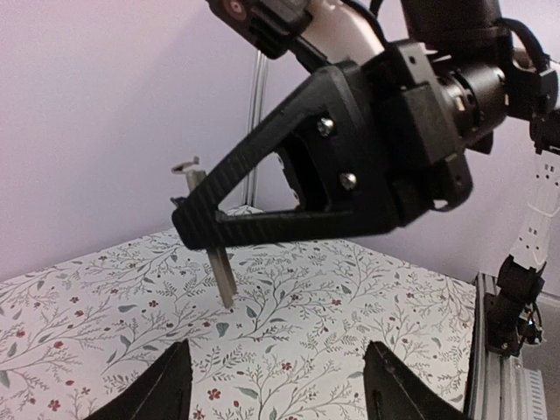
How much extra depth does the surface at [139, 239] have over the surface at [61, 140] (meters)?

0.184 meters

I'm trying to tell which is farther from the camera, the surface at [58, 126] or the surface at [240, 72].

the surface at [240, 72]

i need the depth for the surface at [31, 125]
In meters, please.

0.399 meters

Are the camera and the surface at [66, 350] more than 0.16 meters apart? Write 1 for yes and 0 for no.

1

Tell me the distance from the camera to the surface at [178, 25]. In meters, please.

0.592 meters

